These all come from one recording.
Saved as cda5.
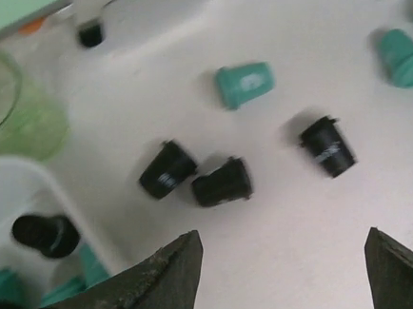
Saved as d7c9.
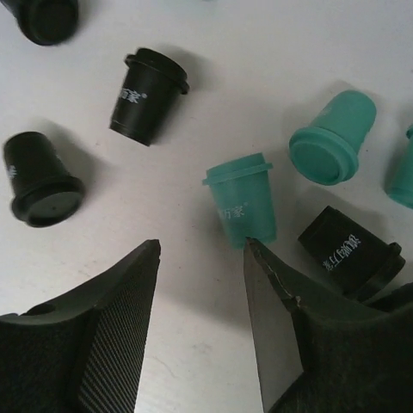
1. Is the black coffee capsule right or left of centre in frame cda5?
right
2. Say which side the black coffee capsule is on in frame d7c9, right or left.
left
